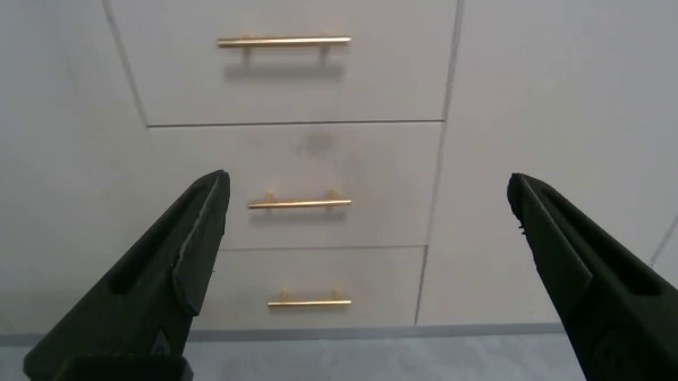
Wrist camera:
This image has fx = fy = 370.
In this image, the depth of the drawer fronts at (295, 181) is roughly 57 cm.
Relative to the point at (67, 196), the point at (462, 353) is further back by 15 cm.
Of the point at (384, 355) and the point at (469, 15), the lower depth value goes to the point at (469, 15).
